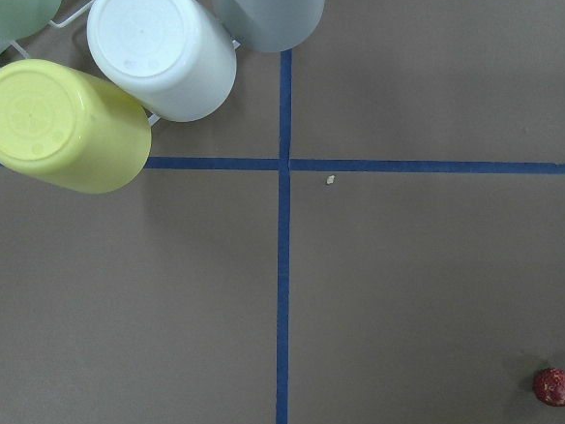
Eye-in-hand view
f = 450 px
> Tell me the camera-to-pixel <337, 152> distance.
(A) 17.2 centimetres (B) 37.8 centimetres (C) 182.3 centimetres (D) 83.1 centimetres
(B)
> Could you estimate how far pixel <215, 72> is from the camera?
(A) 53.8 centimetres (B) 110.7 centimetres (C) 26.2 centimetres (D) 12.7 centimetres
(C)
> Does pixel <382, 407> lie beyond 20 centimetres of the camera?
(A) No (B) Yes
(B)
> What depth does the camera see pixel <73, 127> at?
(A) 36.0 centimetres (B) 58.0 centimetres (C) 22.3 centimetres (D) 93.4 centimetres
(C)
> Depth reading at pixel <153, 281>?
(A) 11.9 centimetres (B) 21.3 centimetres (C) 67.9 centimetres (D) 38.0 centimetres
(D)
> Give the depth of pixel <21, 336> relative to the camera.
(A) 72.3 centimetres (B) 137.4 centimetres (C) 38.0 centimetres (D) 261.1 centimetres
(C)
